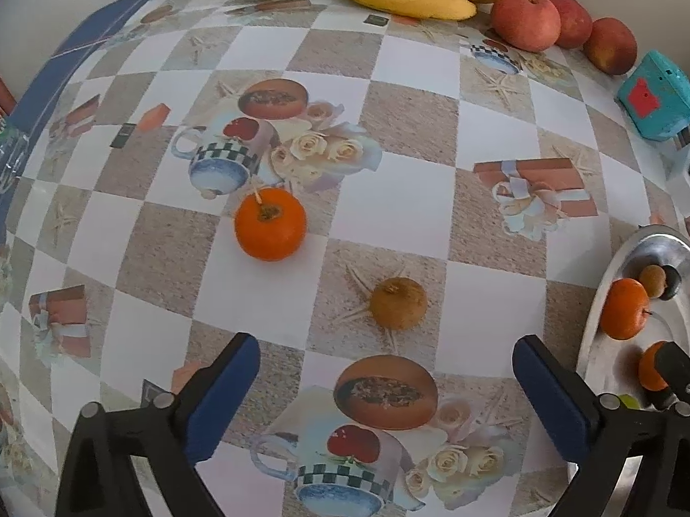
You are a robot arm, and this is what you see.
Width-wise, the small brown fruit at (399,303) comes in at 2.6 centimeters.
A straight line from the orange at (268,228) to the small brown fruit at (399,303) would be 6.8 centimeters long.
